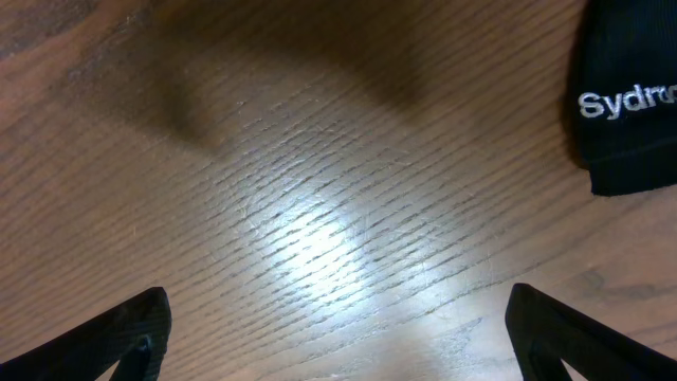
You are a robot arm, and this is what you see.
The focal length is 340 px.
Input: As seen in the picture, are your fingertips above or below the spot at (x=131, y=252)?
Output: In the picture, the fingertips are below the spot at (x=131, y=252).
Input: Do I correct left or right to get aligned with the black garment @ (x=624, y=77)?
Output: From what I can see, right.
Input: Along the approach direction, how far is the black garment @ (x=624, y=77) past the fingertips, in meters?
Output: Roughly 0.055m.
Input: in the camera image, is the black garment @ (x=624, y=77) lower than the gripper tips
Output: No.
